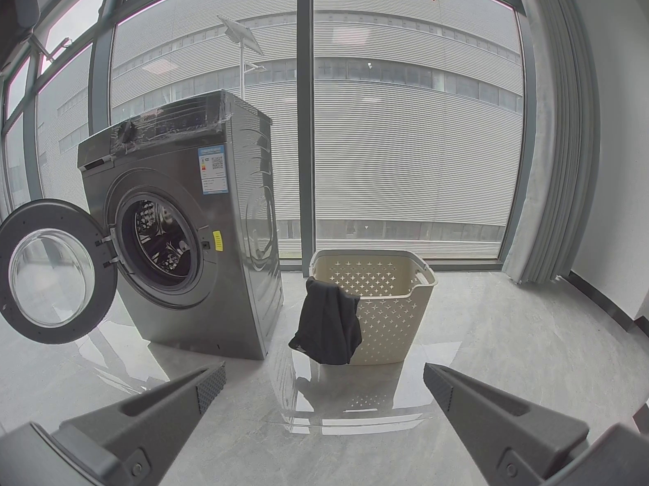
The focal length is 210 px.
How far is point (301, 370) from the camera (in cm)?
70.0
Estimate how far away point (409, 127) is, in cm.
103.5
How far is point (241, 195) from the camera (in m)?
0.518
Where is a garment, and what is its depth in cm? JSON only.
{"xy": [327, 323], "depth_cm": 55.5}
